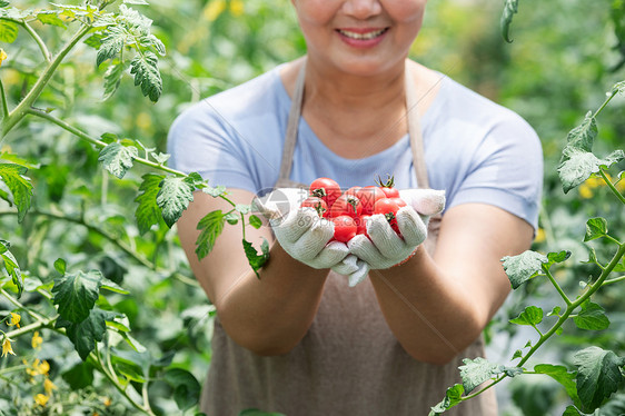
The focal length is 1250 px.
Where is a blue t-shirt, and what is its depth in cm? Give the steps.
Pixel: (448, 134)
Opposite edges: (171, 134), (542, 160)
Span in the image = √((542 − 171)² + (160 − 134)²) = 372 px
Physical span ≈ 50.6 cm
Depth = focal length × physical span / span in the image = 1250 × 50.6 / 372 = 170.0 cm
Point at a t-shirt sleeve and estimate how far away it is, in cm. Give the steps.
Pixel: (506, 170)
Opposite edges: (499, 207), (516, 115)
Span in the image = √((516 − 499)² + (207 − 115)²) = 94 px
Physical span ≈ 12.6 cm
Depth = focal length × physical span / span in the image = 1250 × 12.6 / 94 = 167.6 cm
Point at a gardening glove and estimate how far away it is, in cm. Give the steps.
Pixel: (407, 226)
Opposite edges: (364, 260), (443, 191)
Span in the image = √((443 − 364)² + (260 − 191)²) = 105 px
Physical span ≈ 11.3 cm
Depth = focal length × physical span / span in the image = 1250 × 11.3 / 105 = 134.5 cm
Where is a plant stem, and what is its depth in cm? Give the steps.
Pixel: (96, 140)
Opposite edges: (28, 110), (186, 175)
Span in the image = √((186 − 28)² + (175 − 110)²) = 171 px
Physical span ≈ 18.9 cm
Depth = focal length × physical span / span in the image = 1250 × 18.9 / 171 = 138.2 cm
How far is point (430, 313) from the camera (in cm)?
153.0
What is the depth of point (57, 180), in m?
1.906
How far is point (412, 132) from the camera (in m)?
1.718
